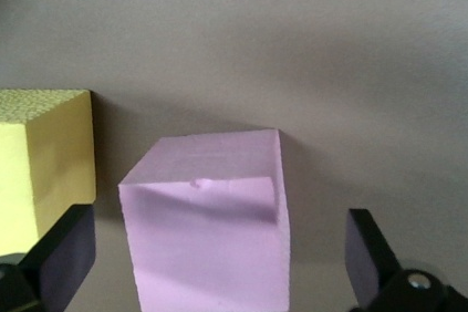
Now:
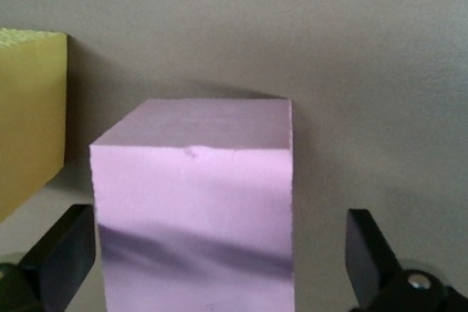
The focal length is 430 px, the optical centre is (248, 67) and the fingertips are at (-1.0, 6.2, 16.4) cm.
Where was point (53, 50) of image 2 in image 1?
[81, 106]
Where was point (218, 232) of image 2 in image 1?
[222, 244]
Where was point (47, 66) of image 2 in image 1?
[77, 120]
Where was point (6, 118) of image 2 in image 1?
[51, 167]
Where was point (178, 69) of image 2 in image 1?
[184, 110]
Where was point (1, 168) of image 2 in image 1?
[51, 206]
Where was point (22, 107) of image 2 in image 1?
[62, 156]
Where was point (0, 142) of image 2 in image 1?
[48, 186]
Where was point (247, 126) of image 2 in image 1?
[240, 158]
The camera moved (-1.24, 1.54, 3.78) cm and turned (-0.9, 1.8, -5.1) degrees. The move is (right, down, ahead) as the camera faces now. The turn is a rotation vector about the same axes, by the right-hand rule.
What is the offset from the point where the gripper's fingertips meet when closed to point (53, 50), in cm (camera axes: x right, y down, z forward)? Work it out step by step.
Match in image 1: (81, 106)
Lens distortion: small
Without the rotation = (81, 106) rotated by (0.9, -1.8, 5.1) degrees = (63, 84)
Shift in y = 84 − 50 = 34 px
Pixels from centre = 84 − 67 = 17 px
Depth = (focal length × move down − pixels from centre × move ahead) / shift = (430 × 1.54 − 17 × 3.78) / 34 = (662.2 − 64.26) / 34 = 597.94 / 34 = 17.6 cm
Right of the camera = (x − centre x) × depth / focal length = (53 − 248) × 17.6 / 430 = -8.0 cm
Down from the camera = (y − centre y) × depth / focal length = (50 − 67) × 17.6 / 430 = -0.7 cm
From the fingertips = (right, down, depth) − fingertips = (-8.0, -0.7, 17.6) − (-1.0, 6.2, 16.4) = (-7.0, -6.9, 1.2) cm
Is that point where the fingertips would close? no
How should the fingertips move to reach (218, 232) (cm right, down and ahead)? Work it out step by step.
Match in image 1: (222, 244)
Lens distortion: small
Without the rotation = (222, 244) rotated by (0.9, -1.8, 5.1) degrees = (193, 233)
Shift in x = 193 − 218 = -25 px
Pixels from centre = 193 − 248 = -55 px
Depth = (focal length × move right − pixels from centre × move ahead) / shift = (430 × (-1.24) − (-55) × 3.78) / (-25) = (-533.2 − (-207.9)) / (-25) = -325.3 / (-25) = 13.0 cm
Right of the camera = (x − centre x) × depth / focal length = (218 − 248) × 13.0 / 430 = -0.9 cm
Down from the camera = (y − centre y) × depth / focal length = (232 − 67) × 13.0 / 430 = 5.0 cm
From the fingertips = (right, down, depth) − fingertips = (-0.9, 5.0, 13.0) − (-1.0, 6.2, 16.4) = (0.1, -1.2, -3.4) cm
Is that point where the fingertips would close? maybe
